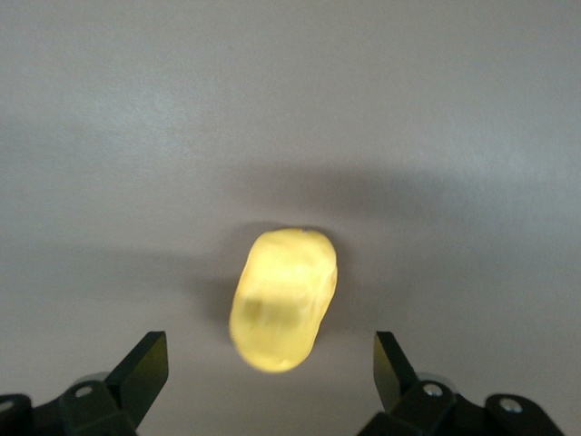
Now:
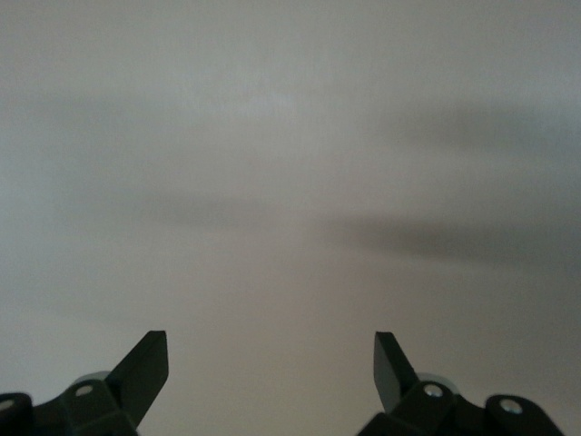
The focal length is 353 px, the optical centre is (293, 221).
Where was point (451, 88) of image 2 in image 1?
[357, 49]
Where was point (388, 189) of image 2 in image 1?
[272, 183]
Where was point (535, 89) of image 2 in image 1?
[452, 63]
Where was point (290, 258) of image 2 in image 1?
[125, 285]
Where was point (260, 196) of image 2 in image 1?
[78, 187]
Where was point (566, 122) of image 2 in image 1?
[484, 108]
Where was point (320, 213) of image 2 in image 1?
[173, 215]
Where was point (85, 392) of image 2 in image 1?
on the gripper
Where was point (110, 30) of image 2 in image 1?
out of view
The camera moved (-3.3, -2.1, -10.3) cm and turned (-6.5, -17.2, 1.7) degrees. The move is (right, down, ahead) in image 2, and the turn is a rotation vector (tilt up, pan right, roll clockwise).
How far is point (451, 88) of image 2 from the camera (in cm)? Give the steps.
In image 1: (357, 49)
Lens distortion: small
Without the rotation = (357, 49) rotated by (6.5, 17.2, -1.7) degrees = (479, -31)
Parallax in y = -31 - 88 = -119 px
Pixels from centre = -31 - 221 = -252 px
Depth = (focal length * move down - pixels from centre * move ahead) / parallax = (353 * (-2.1) - (-252) * (-10.3)) / (-119) = (-741.3 - 2595.6) / (-119) = -3336.9 / (-119) = 28.0 cm
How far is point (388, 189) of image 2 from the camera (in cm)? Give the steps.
In image 1: (272, 183)
Lens distortion: small
Without the rotation = (272, 183) rotated by (6.5, 17.2, -1.7) degrees = (379, 139)
Parallax in y = 139 - 189 = -50 px
Pixels from centre = 139 - 221 = -82 px
Depth = (focal length * move down - pixels from centre * move ahead) / parallax = (353 * (-2.1) - (-82) * (-10.3)) / (-50) = (-741.3 - 844.6) / (-50) = -1585.9 / (-50) = 31.7 cm
